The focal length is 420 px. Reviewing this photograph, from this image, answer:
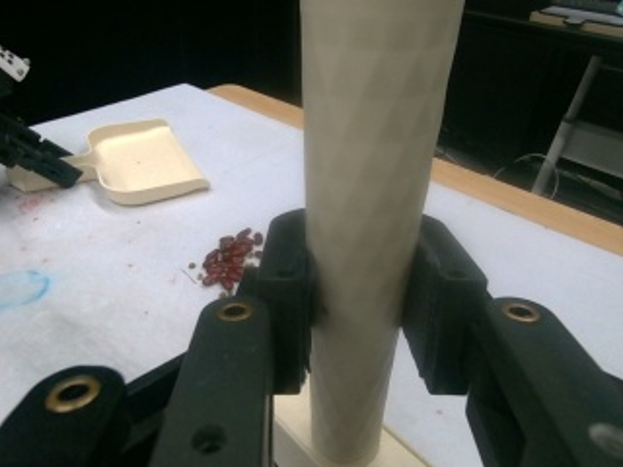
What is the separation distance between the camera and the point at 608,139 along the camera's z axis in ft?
4.692

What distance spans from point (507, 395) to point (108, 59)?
1.390m

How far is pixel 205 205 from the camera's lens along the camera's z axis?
434 mm

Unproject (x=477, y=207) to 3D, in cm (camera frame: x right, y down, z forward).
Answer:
(18.1, -2.9, 45.6)

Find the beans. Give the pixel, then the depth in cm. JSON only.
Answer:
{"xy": [228, 257], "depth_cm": 37.0}

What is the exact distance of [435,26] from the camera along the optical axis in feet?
0.198

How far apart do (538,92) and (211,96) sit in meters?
1.327

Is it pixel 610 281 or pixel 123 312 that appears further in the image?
pixel 610 281

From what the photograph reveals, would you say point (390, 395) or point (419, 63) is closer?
point (419, 63)

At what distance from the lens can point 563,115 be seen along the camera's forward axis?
1472mm

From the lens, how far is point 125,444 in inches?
2.37

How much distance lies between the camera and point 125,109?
0.614m

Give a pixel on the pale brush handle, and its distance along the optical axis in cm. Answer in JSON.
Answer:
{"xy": [365, 242], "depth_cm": 8.0}

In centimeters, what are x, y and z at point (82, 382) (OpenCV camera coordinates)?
(-3.2, 2.1, 6.0)

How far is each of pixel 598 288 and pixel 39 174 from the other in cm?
53.5

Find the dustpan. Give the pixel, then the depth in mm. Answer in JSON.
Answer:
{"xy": [145, 162], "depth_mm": 496}

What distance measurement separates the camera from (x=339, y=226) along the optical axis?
0.079m

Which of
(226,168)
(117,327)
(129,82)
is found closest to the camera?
(117,327)

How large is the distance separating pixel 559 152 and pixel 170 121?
1410 millimetres

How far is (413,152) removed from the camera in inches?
2.81
